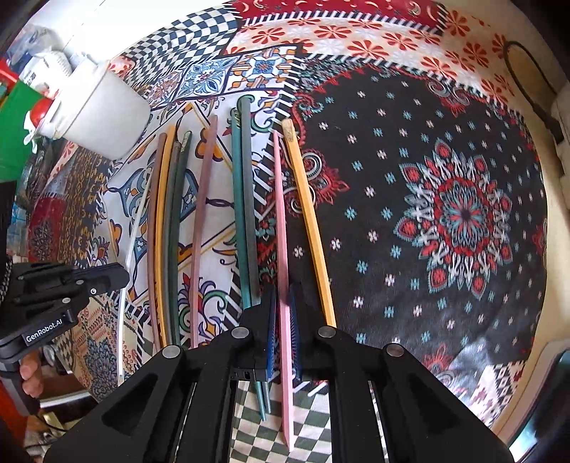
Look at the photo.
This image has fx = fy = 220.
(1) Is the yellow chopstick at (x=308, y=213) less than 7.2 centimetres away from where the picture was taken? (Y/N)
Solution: N.
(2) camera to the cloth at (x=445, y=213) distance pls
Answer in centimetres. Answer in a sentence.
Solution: In this image, the depth of the cloth at (x=445, y=213) is roughly 11.1 centimetres.
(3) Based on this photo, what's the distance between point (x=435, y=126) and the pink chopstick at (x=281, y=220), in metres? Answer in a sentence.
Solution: The distance separating point (x=435, y=126) and the pink chopstick at (x=281, y=220) is roughly 0.137 metres.
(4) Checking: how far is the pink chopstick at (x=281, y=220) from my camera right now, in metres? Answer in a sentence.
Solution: The distance from the camera to the pink chopstick at (x=281, y=220) is 0.133 metres.
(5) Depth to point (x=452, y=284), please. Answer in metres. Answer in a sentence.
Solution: Point (x=452, y=284) is at a depth of 0.104 metres.
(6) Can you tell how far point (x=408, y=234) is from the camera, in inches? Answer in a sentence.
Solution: The camera sees point (x=408, y=234) at a depth of 4.6 inches.
